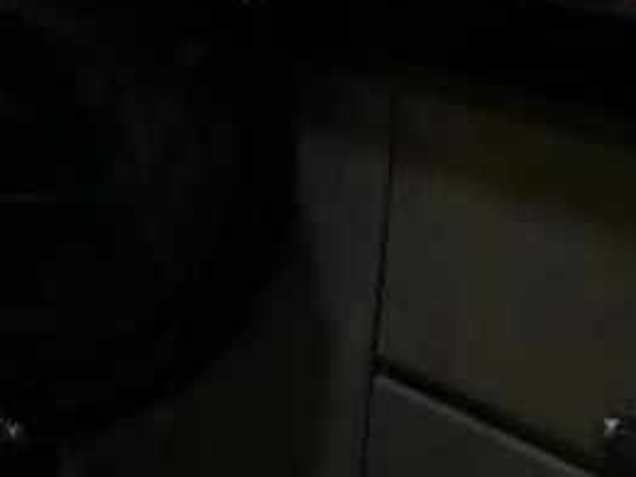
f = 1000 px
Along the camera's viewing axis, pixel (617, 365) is 51.2 cm out.
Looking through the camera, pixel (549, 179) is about 50.2 cm away.
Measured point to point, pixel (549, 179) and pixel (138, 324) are 24.6 cm apart.
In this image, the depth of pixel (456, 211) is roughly 54.4 cm.
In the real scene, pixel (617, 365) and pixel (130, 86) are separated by 29.6 cm, point to point.
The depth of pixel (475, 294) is 55.4 cm.
